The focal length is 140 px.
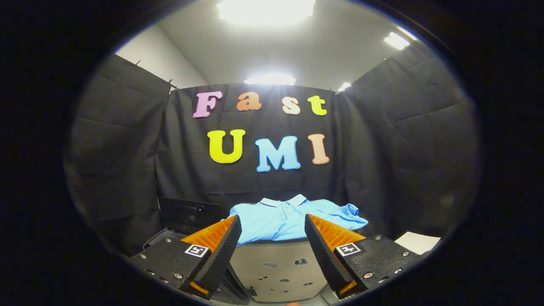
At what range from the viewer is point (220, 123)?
110.1 cm

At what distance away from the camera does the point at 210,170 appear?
3.356 feet

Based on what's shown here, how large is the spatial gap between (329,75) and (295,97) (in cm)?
208.1

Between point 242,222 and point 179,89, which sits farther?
point 179,89

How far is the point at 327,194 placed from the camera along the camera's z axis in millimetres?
1078

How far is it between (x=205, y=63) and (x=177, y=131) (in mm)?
2023

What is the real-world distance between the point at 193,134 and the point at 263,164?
2.196 ft

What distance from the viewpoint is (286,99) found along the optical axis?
122.9cm

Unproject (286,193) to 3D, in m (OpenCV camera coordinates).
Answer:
(0.084, 0.317, 1.071)

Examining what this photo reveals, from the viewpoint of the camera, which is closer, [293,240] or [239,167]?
[293,240]

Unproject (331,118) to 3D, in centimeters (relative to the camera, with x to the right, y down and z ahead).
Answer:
(53.3, -44.3, 122.2)

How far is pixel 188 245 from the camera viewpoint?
6.4cm

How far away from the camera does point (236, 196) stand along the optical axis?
103.1 centimetres

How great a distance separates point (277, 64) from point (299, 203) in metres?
2.840

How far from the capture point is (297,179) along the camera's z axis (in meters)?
1.088

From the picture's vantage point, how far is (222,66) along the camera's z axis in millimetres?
1965

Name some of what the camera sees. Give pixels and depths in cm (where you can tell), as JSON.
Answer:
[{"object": "blue polo shirt", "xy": [293, 219], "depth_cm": 35.9}, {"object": "washing machine drum", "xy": [276, 267]}]

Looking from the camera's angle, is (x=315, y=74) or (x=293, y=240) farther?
(x=315, y=74)
